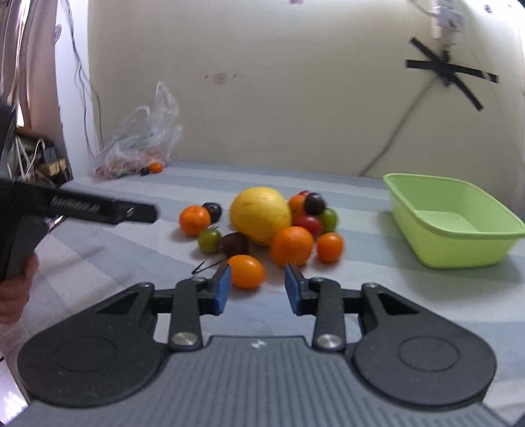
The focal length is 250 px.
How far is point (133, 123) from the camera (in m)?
0.55
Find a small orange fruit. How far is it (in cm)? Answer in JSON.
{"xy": [330, 243], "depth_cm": 22.0}
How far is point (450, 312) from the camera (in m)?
0.15
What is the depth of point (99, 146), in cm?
75.6
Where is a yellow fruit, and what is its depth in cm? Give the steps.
Pixel: (259, 212)
Opposite edges: (239, 232), (281, 195)
Size in pixels = √((281 - 239)² + (232 - 195)²) = 56 px
True size ≈ 5.3 cm
Distance from the camera = focal length × true size / size in pixels = 250 × 5.3 / 56 = 23.7 cm
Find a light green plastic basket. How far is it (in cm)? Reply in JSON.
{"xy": [452, 224], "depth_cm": 26.6}
